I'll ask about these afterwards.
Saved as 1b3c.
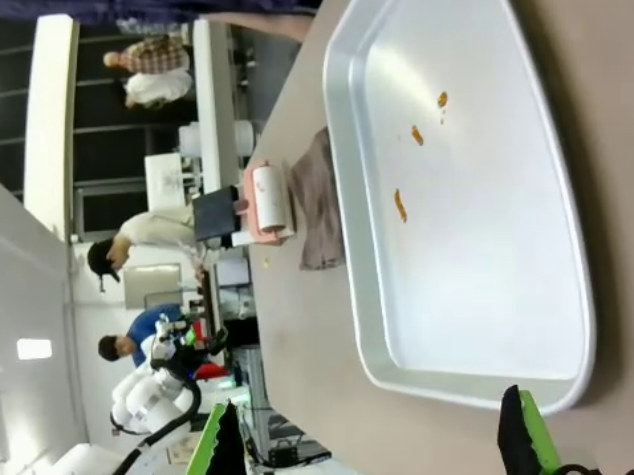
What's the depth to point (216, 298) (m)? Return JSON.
{"result_m": 2.36}

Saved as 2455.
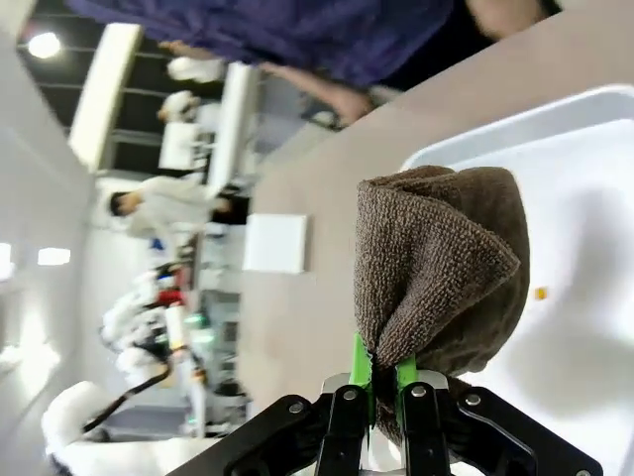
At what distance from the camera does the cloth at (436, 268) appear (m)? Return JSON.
{"result_m": 0.11}

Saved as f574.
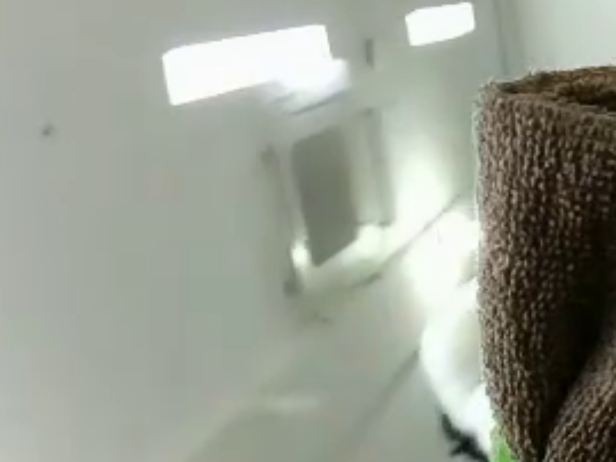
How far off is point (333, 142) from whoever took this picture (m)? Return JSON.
{"result_m": 3.52}

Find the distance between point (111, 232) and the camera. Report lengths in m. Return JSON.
{"result_m": 2.37}

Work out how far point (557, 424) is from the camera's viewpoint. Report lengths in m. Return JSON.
{"result_m": 0.11}

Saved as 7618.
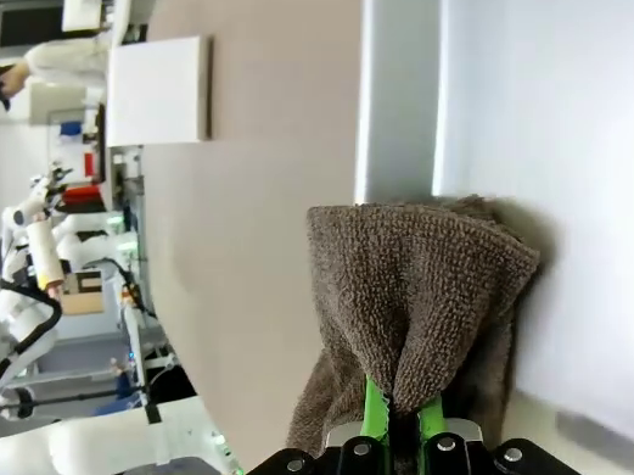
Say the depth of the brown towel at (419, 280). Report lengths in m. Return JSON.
{"result_m": 0.12}

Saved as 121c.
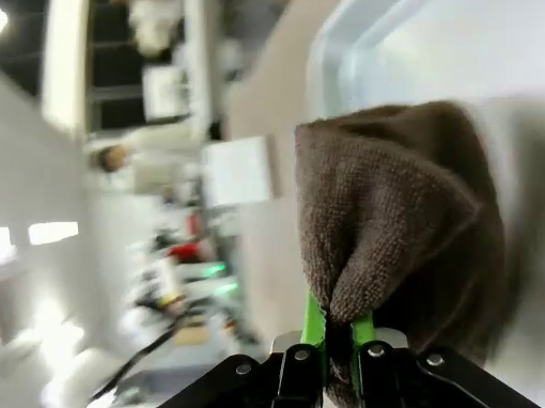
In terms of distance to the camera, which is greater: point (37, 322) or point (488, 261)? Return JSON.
{"result": "point (37, 322)"}

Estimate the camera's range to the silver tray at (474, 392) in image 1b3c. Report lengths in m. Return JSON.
{"result_m": 0.30}

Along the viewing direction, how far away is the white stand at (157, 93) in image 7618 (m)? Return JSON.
{"result_m": 0.40}

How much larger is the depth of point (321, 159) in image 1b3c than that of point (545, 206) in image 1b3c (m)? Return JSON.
{"result_m": 0.34}

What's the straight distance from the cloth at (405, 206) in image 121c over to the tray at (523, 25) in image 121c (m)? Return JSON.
{"result_m": 0.12}

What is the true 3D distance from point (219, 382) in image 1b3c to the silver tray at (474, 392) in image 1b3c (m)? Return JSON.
{"result_m": 2.61}

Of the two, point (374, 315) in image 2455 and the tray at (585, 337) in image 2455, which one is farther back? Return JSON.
{"result": "tray at (585, 337) in image 2455"}

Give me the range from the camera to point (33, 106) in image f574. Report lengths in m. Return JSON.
{"result_m": 2.14}

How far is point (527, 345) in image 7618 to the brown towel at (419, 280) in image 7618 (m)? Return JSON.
{"result_m": 0.05}

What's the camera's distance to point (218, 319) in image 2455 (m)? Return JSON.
{"result_m": 2.29}

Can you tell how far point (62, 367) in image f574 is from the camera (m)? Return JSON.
{"result_m": 2.17}

